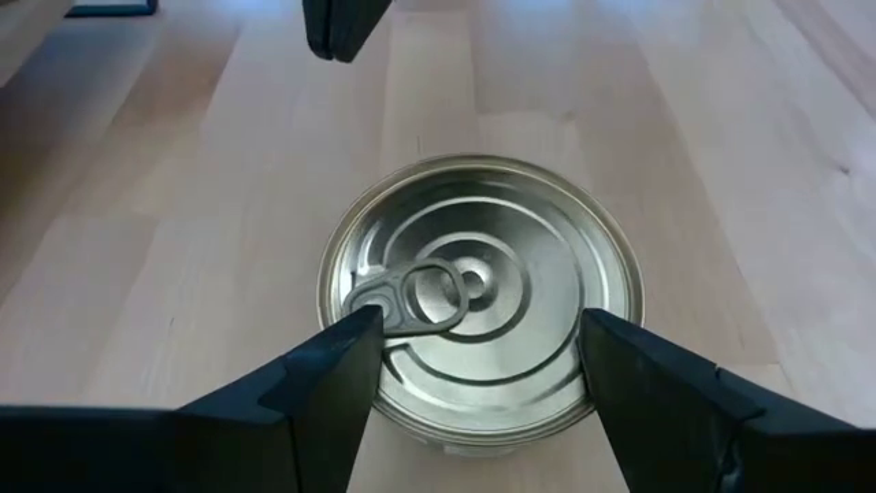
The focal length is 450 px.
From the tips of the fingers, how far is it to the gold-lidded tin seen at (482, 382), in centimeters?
Roughly 1.3 centimeters.
